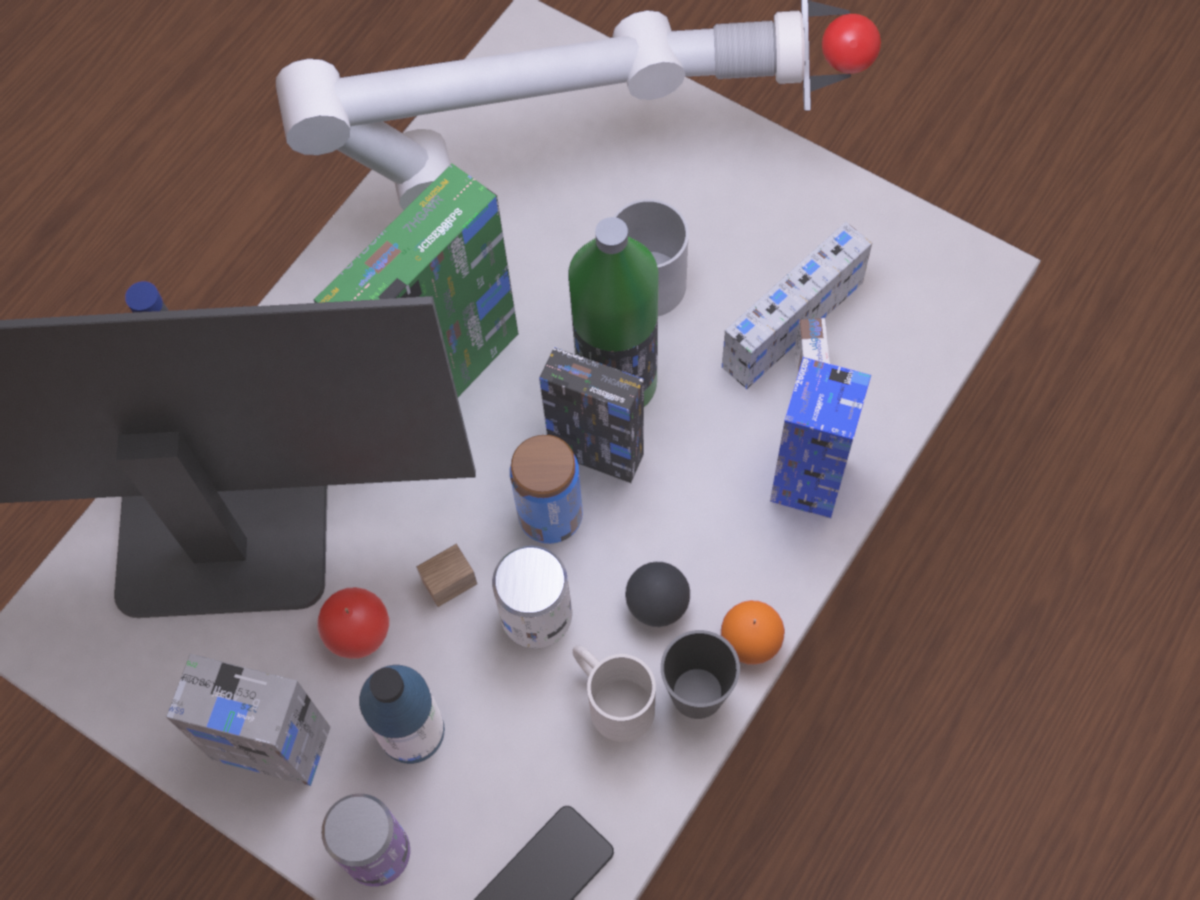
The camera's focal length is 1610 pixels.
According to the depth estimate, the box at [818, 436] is 1.53 m from the camera.
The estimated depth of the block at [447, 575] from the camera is 1.64 m.
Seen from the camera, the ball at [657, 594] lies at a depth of 1.60 m.
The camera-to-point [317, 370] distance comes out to 1.36 m.
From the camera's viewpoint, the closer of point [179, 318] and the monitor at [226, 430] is point [179, 318].
